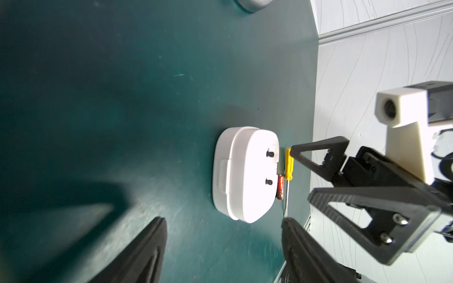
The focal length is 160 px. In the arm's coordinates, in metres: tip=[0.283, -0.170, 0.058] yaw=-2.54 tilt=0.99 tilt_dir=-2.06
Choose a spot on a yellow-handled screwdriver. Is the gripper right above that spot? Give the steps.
Yellow-handled screwdriver: at (290, 167)
Going straight down, the gripper lands at: (175, 203)
Gap right in the image ~ 0.284 m
Gap up in the image ~ -0.030 m (measured parallel to the ground, though from here the point appears above the landing spot)
Image right, in the arm's axes = (cos(yaw), sin(yaw)) = (cos(-2.54), sin(-2.54)) = (-0.824, -0.566)
Image up, in the arm's axes = (-sin(yaw), cos(yaw)) = (0.566, -0.824)
Move = gap right * image right + gap up * image up = 0.284 * (-0.824, -0.566) + (-0.030) * (0.566, -0.824) = (-0.251, -0.136) m
Goal = tip + move = (0.283, -0.170) + (-0.251, -0.136) = (0.032, -0.306) m
Distance to move = sqrt((-0.251)**2 + (-0.136)**2) = 0.285 m
Lined up (within 0.02 m)? 0.285 >= 0.02, so no
